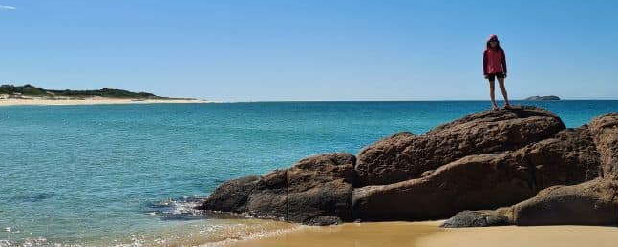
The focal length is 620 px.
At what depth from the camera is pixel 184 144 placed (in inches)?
1134

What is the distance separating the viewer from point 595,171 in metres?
10.3

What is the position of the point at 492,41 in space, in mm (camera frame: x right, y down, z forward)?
(3785, -1694, 12992)

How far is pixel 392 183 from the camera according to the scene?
11724 millimetres

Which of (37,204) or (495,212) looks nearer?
(495,212)

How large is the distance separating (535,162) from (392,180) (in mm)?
2558

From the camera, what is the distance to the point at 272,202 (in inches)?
479

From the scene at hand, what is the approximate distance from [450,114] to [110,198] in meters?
69.3

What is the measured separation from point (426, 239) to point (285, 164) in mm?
12668

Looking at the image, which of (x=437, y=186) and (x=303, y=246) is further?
(x=437, y=186)

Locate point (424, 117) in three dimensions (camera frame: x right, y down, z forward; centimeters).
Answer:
(1319, -64, 7152)

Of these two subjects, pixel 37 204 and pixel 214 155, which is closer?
pixel 37 204

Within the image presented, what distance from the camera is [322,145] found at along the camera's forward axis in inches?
1177

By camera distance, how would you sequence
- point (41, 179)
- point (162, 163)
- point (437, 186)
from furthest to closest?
point (162, 163) → point (41, 179) → point (437, 186)

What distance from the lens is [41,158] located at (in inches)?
864

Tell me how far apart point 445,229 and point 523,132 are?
2.47 m

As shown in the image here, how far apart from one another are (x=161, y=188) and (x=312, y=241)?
707 centimetres

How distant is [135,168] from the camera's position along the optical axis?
63.7ft

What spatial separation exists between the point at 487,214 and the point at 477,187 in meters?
0.61

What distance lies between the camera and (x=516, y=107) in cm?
1240

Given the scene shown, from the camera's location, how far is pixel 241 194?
503 inches

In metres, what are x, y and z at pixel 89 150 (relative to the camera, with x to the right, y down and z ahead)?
(-9.13, 1.11, 25.71)

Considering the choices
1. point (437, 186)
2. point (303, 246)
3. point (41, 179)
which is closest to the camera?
point (303, 246)
